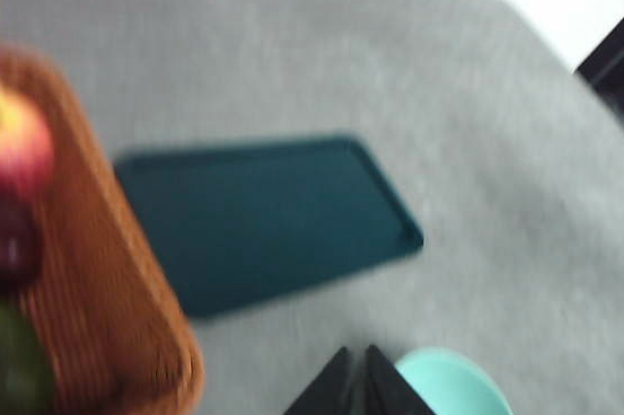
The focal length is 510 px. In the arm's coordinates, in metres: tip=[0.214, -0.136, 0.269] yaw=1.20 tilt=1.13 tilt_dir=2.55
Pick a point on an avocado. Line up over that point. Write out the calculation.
Avocado: at (20, 372)
Spot straight below the gripper: below the image
Gap right in the image: about -0.103 m
Gap up in the image: about 0.062 m
Image right, in the arm's axes = (cos(yaw), sin(yaw)) = (cos(1.20), sin(1.20)) = (0.362, 0.932)
Image up, in the arm's axes = (-sin(yaw), cos(yaw)) = (-0.932, 0.362)
Move = gap right * image right + gap up * image up = -0.103 * (0.362, 0.932) + 0.062 * (-0.932, 0.362) = (-0.095, -0.074) m
Target = tip + move = (0.214, -0.136) + (-0.095, -0.074) = (0.119, -0.210) m
Distance to move = sqrt((-0.095)^2 + (-0.074)^2) = 0.120 m
Lined up already (within 0.02 m)? 0.120 >= 0.02, so no
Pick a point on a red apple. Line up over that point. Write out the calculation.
Red apple: at (20, 148)
Spot straight below the gripper: below the image
Gap right in the image: about -0.151 m
Gap up in the image: about 0.189 m
Image right, in the arm's axes = (cos(yaw), sin(yaw)) = (cos(1.20), sin(1.20)) = (0.362, 0.932)
Image up, in the arm's axes = (-sin(yaw), cos(yaw)) = (-0.932, 0.362)
Move = gap right * image right + gap up * image up = -0.151 * (0.362, 0.932) + 0.189 * (-0.932, 0.362) = (-0.231, -0.072) m
Target = tip + move = (0.214, -0.136) + (-0.231, -0.072) = (-0.017, -0.208) m
Distance to move = sqrt((-0.231)^2 + (-0.072)^2) = 0.242 m
Lined up already (within 0.02 m)? 0.242 >= 0.02, so no
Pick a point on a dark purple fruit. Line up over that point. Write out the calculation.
Dark purple fruit: at (16, 243)
Spot straight below the gripper: below the image
Gap right in the image: about -0.132 m
Gap up in the image: about 0.132 m
Image right, in the arm's axes = (cos(yaw), sin(yaw)) = (cos(1.20), sin(1.20)) = (0.362, 0.932)
Image up, in the arm's axes = (-sin(yaw), cos(yaw)) = (-0.932, 0.362)
Move = gap right * image right + gap up * image up = -0.132 * (0.362, 0.932) + 0.132 * (-0.932, 0.362) = (-0.171, -0.075) m
Target = tip + move = (0.214, -0.136) + (-0.171, -0.075) = (0.043, -0.211) m
Distance to move = sqrt((-0.171)^2 + (-0.075)^2) = 0.187 m
Lined up already (within 0.02 m)? 0.187 >= 0.02, so no
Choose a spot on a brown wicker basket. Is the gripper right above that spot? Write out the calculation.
Brown wicker basket: at (100, 306)
Spot straight below the gripper: below the image
Gap right in the image: about -0.083 m
Gap up in the image: about 0.127 m
Image right, in the arm's axes = (cos(yaw), sin(yaw)) = (cos(1.20), sin(1.20)) = (0.362, 0.932)
Image up, in the arm's axes = (-sin(yaw), cos(yaw)) = (-0.932, 0.362)
Move = gap right * image right + gap up * image up = -0.083 * (0.362, 0.932) + 0.127 * (-0.932, 0.362) = (-0.148, -0.031) m
Target = tip + move = (0.214, -0.136) + (-0.148, -0.031) = (0.066, -0.167) m
Distance to move = sqrt((-0.148)^2 + (-0.031)^2) = 0.151 m
Lined up (within 0.02 m)? 0.151 >= 0.02, so no
